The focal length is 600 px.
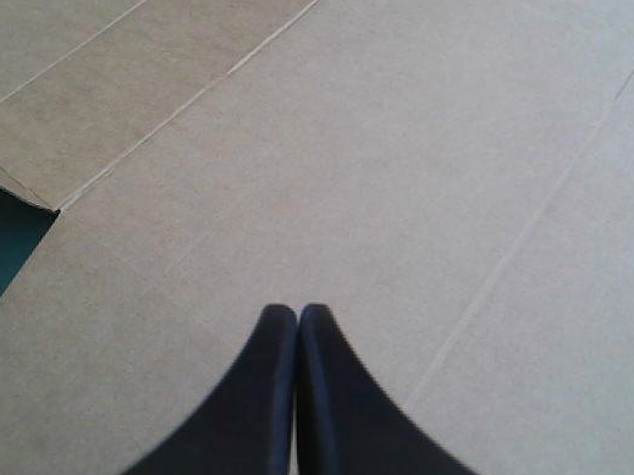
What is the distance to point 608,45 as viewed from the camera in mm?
355

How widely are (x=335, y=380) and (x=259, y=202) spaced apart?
0.700 feet

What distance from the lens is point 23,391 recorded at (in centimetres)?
25.1

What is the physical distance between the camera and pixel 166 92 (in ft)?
1.111

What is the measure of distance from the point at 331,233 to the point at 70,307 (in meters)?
0.123

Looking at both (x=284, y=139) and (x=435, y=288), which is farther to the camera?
(x=284, y=139)

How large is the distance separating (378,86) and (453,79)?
0.141 ft

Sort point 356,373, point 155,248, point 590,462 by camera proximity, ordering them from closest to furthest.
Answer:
point 356,373 → point 590,462 → point 155,248

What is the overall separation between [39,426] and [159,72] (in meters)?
0.202

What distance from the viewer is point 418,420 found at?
0.803ft

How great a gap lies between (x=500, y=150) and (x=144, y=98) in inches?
7.76

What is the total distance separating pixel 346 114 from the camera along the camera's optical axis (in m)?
0.329

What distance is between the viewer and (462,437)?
0.793 feet

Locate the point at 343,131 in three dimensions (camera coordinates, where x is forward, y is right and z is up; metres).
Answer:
(0.322, 0.015, 0.057)

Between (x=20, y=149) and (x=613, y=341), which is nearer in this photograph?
(x=613, y=341)

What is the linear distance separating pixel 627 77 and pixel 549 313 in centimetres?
15.9

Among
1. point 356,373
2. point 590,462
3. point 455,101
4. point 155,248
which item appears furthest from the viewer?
point 455,101

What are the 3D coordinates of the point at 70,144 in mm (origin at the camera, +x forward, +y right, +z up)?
(319, -133, 50)

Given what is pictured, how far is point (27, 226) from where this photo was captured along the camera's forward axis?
0.293 meters

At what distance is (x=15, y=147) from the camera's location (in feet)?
1.047

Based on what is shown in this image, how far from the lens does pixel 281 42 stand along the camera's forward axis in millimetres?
360

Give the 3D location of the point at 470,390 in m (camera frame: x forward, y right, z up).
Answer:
(0.251, 0.061, -0.060)
